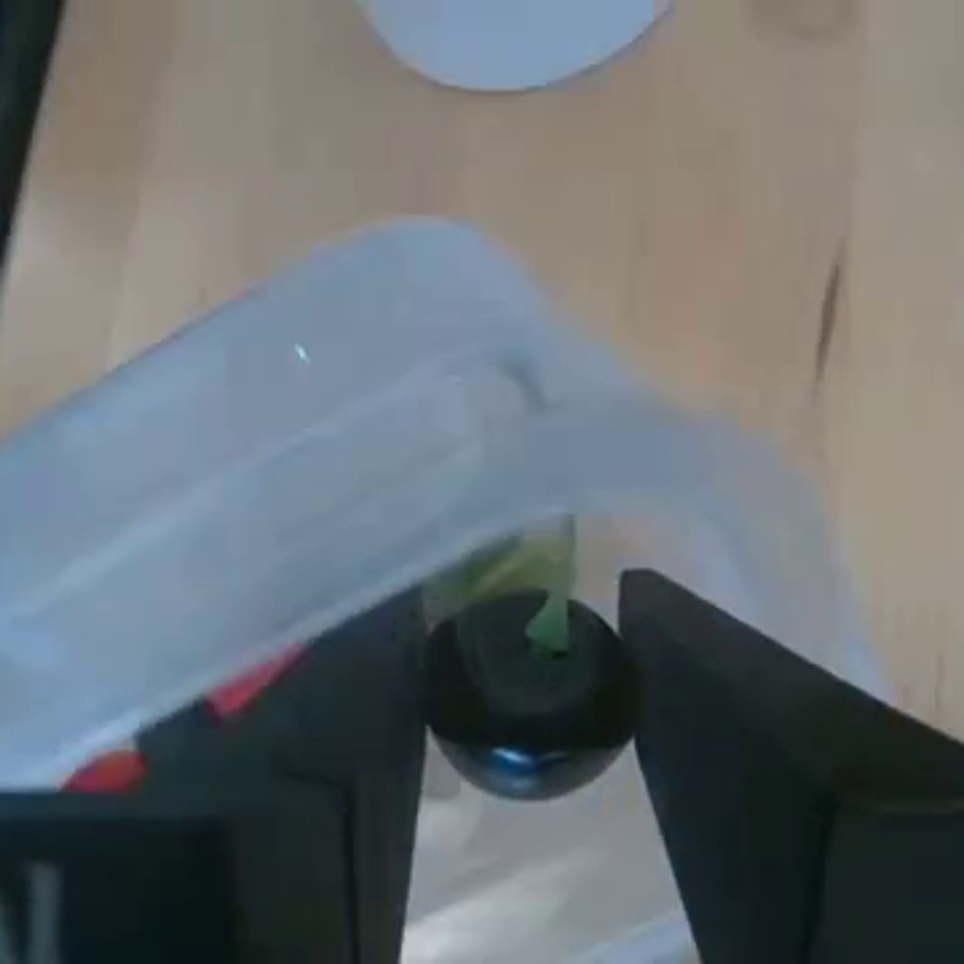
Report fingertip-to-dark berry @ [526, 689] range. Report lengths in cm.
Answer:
1.7 cm
